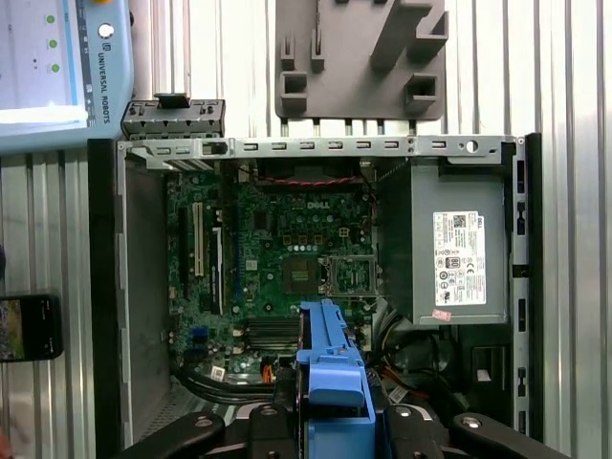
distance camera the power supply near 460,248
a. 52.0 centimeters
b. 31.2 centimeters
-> b. 31.2 centimeters
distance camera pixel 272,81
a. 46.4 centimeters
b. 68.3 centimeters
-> a. 46.4 centimeters
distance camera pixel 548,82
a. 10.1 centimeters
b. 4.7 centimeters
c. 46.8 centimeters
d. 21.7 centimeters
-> c. 46.8 centimeters
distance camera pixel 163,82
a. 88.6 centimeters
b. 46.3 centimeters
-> b. 46.3 centimeters
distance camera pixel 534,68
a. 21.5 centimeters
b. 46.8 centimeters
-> b. 46.8 centimeters
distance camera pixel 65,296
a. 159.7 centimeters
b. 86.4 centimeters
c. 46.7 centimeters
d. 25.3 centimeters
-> c. 46.7 centimeters
